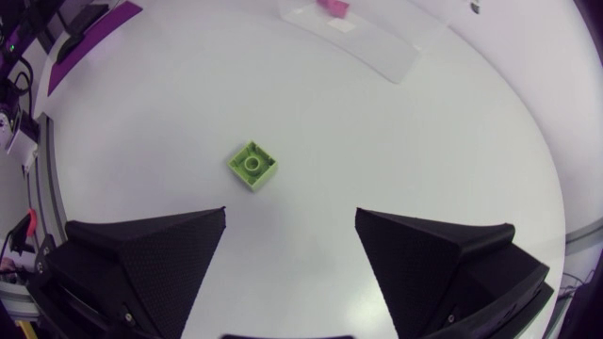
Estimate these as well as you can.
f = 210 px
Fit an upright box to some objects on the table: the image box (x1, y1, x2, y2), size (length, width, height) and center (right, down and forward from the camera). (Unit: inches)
1. green toy brick: [228, 141, 277, 191], [1.4, 1.3, 0.9], [-1.7, -0.1, 7.4] in

